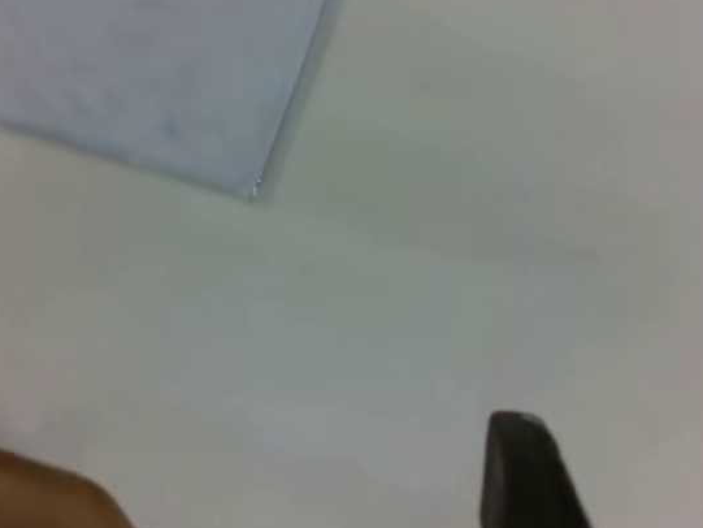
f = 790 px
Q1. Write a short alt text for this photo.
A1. A blurry close view of a pale surface with a flat blue-grey item at the top left and dark shapes at the bottom edge.

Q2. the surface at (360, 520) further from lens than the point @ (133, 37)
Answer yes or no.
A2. No

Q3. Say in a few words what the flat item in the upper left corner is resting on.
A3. A pale, plain surface

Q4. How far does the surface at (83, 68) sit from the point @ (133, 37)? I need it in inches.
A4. 1.5 inches

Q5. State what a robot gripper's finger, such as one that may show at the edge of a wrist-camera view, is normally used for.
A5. It is normally used for grasping and holding objects.

